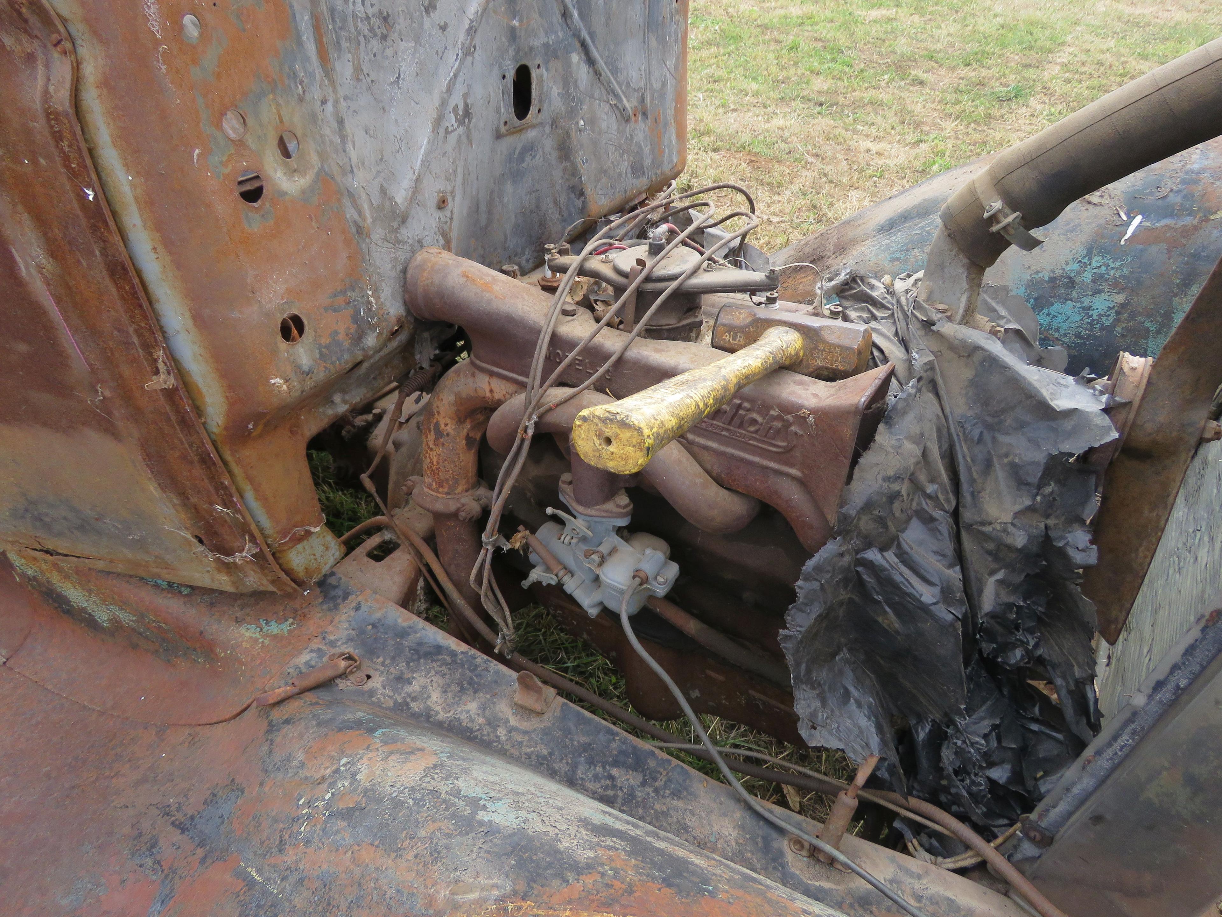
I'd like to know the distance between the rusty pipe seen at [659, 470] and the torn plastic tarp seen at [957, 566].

26.1 cm

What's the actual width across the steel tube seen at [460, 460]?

5.4 cm

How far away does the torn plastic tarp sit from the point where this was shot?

86.5 cm

